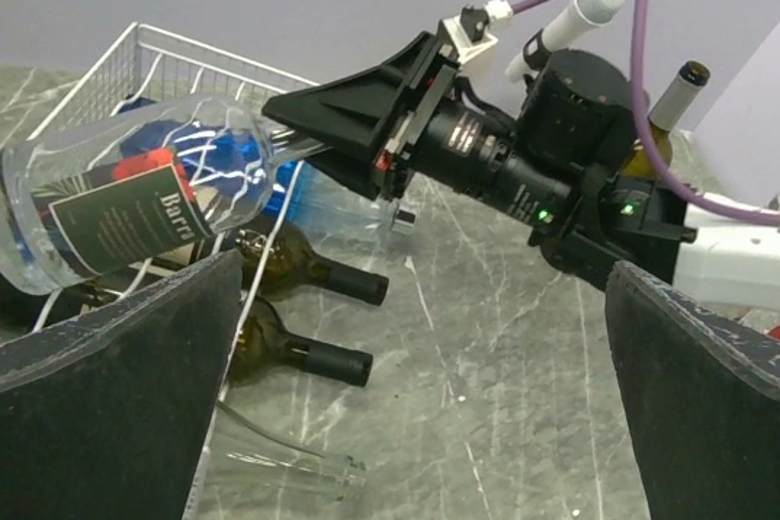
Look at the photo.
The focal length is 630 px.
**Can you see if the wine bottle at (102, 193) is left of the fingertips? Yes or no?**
Yes

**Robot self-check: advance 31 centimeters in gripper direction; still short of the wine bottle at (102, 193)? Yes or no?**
No

